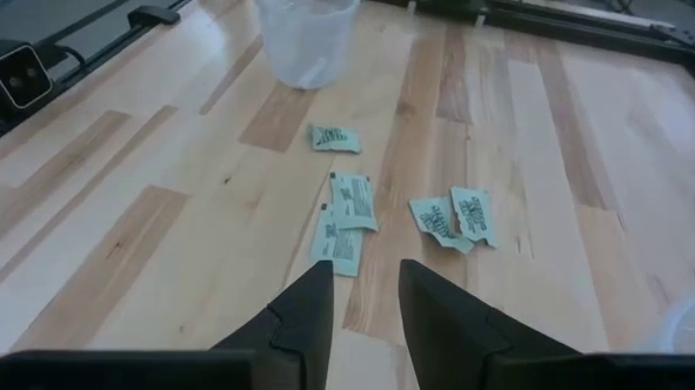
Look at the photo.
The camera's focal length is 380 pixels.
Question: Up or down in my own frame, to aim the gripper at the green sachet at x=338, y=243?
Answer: You'd move down.

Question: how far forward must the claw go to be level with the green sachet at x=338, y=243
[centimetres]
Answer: Looks like 16.0 centimeters.

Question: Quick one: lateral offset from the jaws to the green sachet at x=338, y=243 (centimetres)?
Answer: 0.5 centimeters to the left or so.

